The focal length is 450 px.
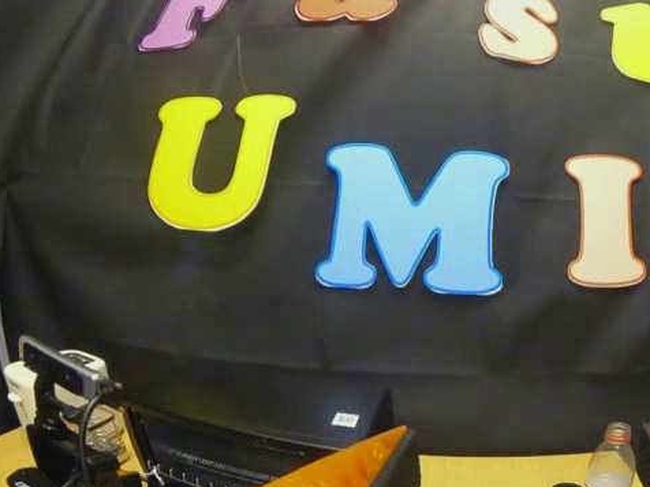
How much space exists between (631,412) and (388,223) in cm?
62.4

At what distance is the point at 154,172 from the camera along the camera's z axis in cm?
90.8

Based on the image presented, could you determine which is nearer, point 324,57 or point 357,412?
point 357,412

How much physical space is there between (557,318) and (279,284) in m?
0.527

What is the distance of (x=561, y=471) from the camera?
55.2 cm

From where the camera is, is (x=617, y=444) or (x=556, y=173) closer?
(x=617, y=444)

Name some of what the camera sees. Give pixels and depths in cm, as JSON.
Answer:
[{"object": "bottle", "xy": [606, 486], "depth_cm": 35.0}]

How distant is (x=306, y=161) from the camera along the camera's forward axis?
0.846 m

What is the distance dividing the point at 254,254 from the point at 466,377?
474 millimetres

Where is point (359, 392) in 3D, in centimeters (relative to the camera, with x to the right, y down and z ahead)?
(3.8, 24.8, 62.6)

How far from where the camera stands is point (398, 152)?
2.642 feet

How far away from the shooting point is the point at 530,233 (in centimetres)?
72.9

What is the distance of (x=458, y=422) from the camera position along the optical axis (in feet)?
2.372

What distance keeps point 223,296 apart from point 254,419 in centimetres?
39.5

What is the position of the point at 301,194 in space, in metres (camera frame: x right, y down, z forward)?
(-0.049, -0.104, 0.843)

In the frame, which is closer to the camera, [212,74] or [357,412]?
[357,412]

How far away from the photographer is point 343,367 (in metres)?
0.798

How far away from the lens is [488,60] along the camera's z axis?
0.788 metres
